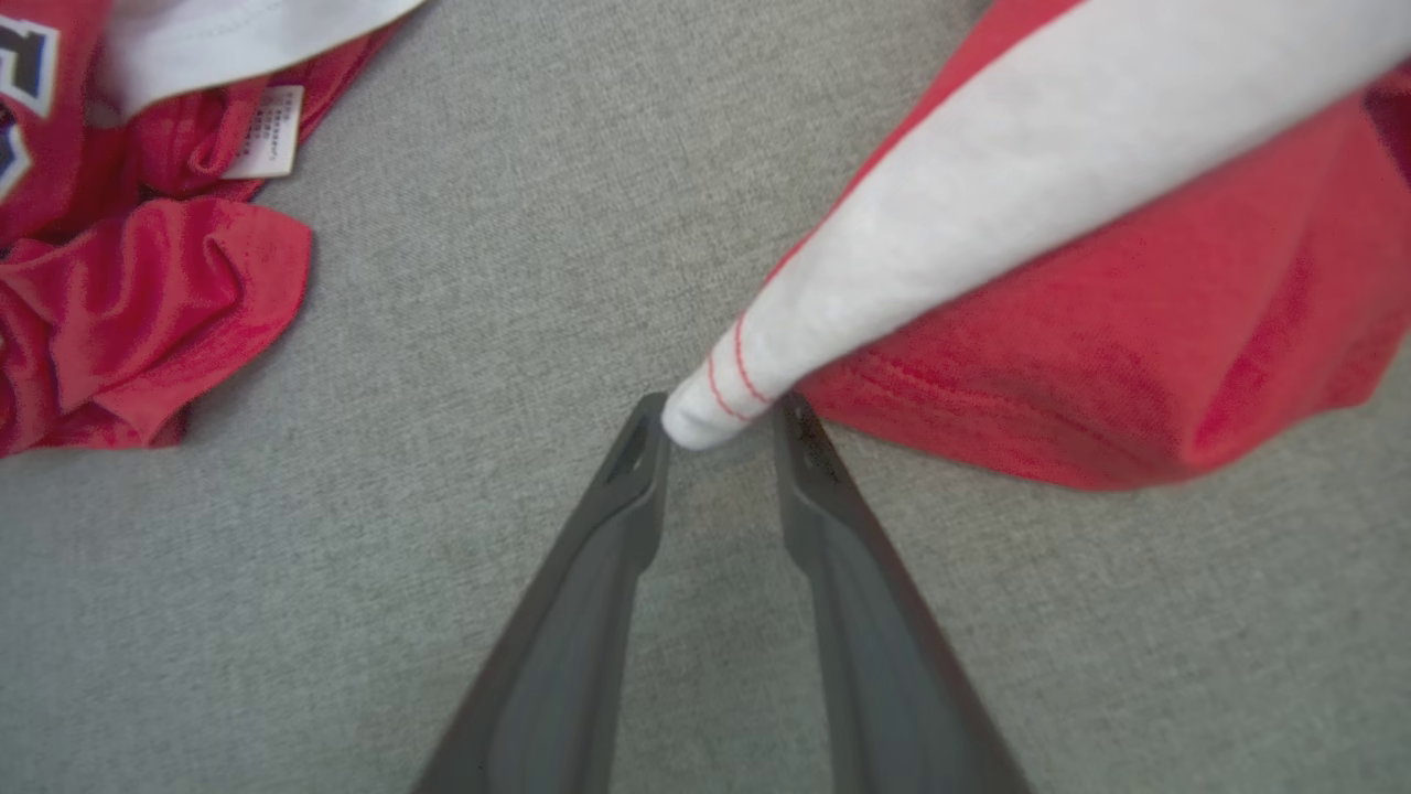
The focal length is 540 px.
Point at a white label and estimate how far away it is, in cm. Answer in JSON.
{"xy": [264, 132], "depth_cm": 14.0}
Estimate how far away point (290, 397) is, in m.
0.129
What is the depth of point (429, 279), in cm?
12.9
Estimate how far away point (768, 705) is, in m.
0.103
